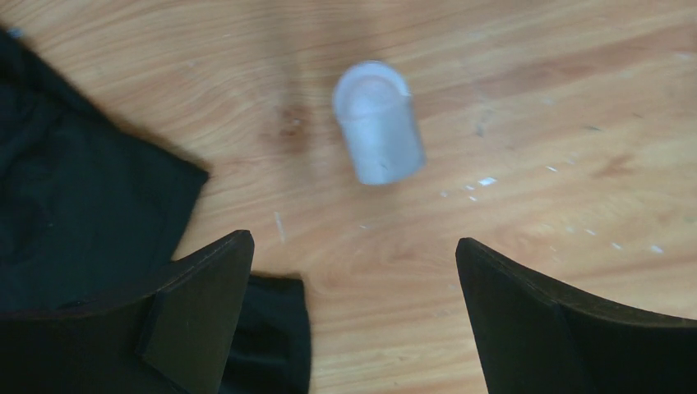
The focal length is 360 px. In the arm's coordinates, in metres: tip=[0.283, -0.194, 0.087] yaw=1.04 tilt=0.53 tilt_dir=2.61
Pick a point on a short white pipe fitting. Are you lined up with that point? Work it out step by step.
Short white pipe fitting: at (377, 123)
Spot straight below the gripper: (355, 191)
Gap right in the image ≈ 0.010 m
Gap up in the image ≈ 0.049 m
Image right, in the arm's axes = (cos(yaw), sin(yaw)) = (cos(1.04), sin(1.04)) = (0.506, 0.862)
Image up, in the arm's axes = (-sin(yaw), cos(yaw)) = (-0.862, 0.506)
Move = gap right × image right + gap up × image up = 0.010 × (0.506, 0.862) + 0.049 × (-0.862, 0.506) = (-0.037, 0.033) m
Target = tip + move = (0.283, -0.194) + (-0.037, 0.033) = (0.246, -0.161) m
Distance to move = √((-0.037)² + 0.033²) = 0.050 m
Lined up (within 0.02 m)? 0.050 ≥ 0.02, so no
